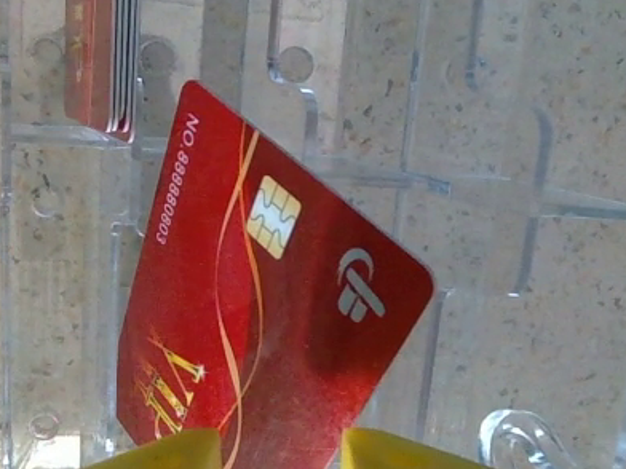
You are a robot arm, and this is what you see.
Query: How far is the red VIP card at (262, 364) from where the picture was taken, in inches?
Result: 4.2 inches
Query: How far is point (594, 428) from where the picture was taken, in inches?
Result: 9.1 inches
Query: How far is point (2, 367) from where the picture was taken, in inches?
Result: 6.3 inches
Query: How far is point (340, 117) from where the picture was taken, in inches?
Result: 6.9 inches
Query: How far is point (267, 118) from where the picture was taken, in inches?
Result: 6.6 inches
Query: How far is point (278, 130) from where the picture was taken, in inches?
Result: 6.7 inches
